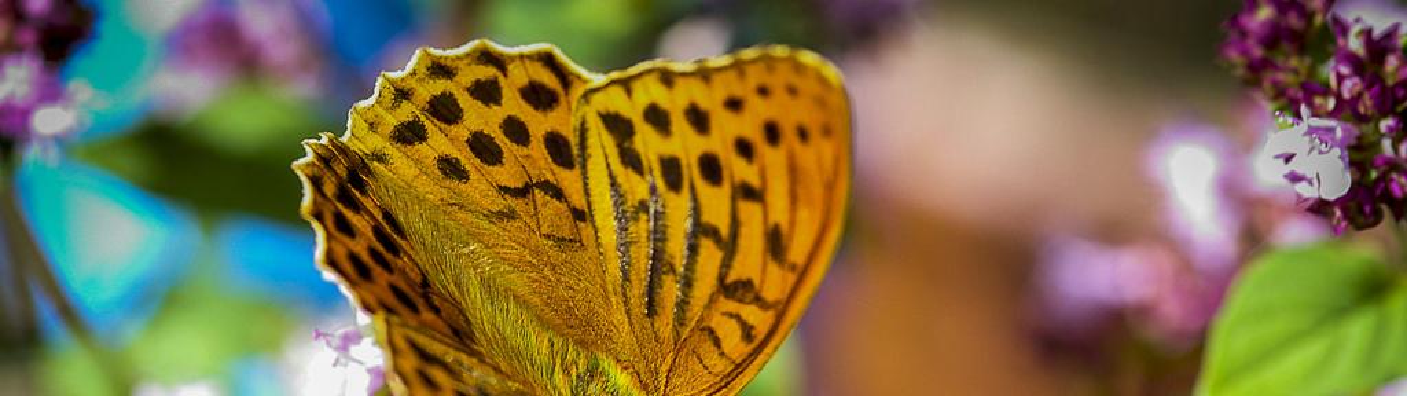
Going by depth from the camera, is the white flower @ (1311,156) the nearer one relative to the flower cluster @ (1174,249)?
yes
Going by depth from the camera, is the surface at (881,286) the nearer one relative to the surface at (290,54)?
no
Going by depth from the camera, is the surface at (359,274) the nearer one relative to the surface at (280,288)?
yes
